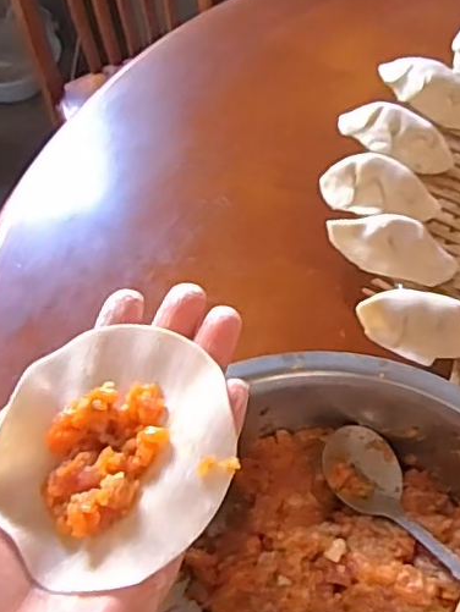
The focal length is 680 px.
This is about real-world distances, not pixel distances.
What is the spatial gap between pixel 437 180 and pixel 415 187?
41 mm

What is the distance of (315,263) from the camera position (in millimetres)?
483

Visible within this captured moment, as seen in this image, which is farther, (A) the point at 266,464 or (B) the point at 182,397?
(A) the point at 266,464

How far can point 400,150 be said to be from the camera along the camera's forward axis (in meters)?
0.45

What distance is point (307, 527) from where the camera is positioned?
1.065 feet

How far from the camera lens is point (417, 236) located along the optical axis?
38.8cm

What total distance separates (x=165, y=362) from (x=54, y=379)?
40 millimetres

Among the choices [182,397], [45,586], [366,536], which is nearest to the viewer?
[45,586]

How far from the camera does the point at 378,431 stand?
1.148ft

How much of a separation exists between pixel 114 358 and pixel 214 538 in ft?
0.52

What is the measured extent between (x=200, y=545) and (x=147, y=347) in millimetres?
158

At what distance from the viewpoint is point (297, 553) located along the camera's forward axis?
316mm

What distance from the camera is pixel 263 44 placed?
678 millimetres

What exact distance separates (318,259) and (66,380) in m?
0.28

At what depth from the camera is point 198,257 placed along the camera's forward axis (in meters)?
0.50

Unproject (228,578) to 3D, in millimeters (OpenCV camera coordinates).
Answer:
(-1, 133, 323)

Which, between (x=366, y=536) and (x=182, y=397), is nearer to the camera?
(x=182, y=397)

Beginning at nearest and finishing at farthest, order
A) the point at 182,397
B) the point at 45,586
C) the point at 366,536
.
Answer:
the point at 45,586 → the point at 182,397 → the point at 366,536

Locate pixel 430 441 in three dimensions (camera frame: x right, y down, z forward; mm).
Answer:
(104, 70, 339)

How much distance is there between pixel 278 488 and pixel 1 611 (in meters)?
0.17

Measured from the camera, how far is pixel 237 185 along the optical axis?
545 millimetres

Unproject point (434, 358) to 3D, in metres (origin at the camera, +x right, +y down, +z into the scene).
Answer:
(0.108, 0.028, 0.347)
